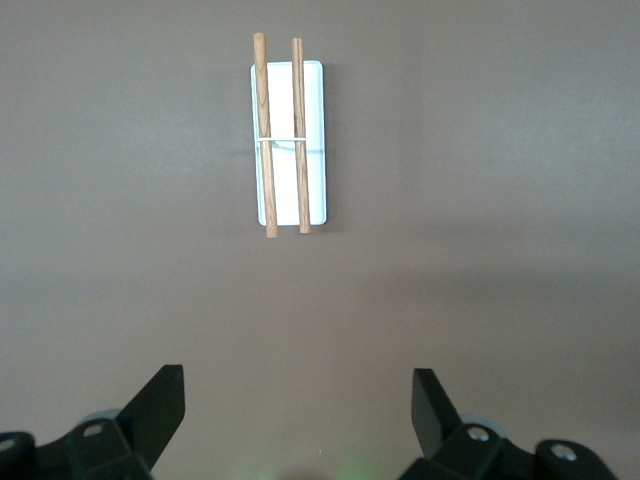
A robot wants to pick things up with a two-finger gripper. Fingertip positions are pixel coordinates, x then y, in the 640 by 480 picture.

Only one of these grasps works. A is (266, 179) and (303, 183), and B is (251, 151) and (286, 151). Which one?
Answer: B

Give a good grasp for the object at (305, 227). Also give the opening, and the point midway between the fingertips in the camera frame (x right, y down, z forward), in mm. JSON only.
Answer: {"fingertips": [[250, 145], [288, 149]], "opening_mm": 49, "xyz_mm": [-68, -123, 491]}

